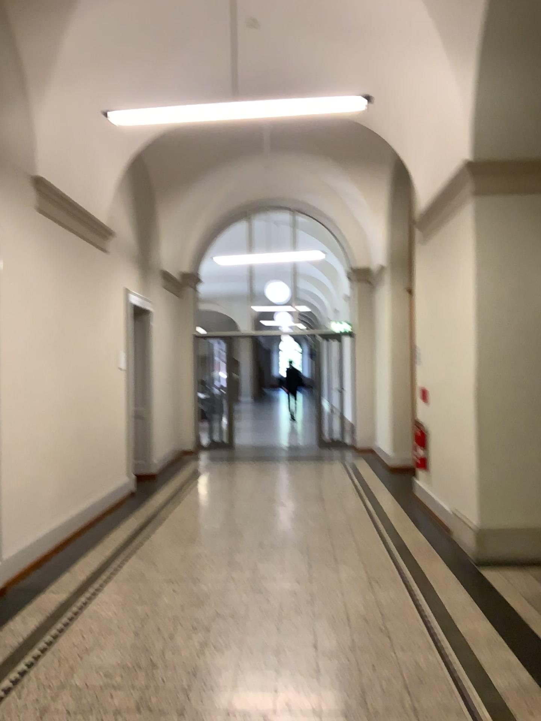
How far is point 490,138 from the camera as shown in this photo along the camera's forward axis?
181 inches

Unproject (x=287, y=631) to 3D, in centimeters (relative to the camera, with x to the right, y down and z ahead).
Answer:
(9, 153, 340)

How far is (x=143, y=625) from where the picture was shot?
349 cm

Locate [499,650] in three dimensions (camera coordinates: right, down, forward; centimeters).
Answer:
(117, 151, 312)

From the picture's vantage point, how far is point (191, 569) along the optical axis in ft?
14.6

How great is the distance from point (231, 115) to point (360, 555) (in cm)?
334

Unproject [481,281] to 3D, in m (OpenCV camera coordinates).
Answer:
(1.59, -0.58, 4.59)

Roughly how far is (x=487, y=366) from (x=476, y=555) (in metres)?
1.43

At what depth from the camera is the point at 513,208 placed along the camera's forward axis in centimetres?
466

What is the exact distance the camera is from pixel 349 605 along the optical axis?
3766 mm

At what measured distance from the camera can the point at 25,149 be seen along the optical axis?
184 inches

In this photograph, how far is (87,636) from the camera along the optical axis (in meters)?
3.36

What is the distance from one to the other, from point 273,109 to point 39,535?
11.4 feet

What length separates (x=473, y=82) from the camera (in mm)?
4559

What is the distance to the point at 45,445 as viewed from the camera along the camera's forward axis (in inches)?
190

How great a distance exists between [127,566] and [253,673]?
1845mm

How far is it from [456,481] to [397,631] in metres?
1.88
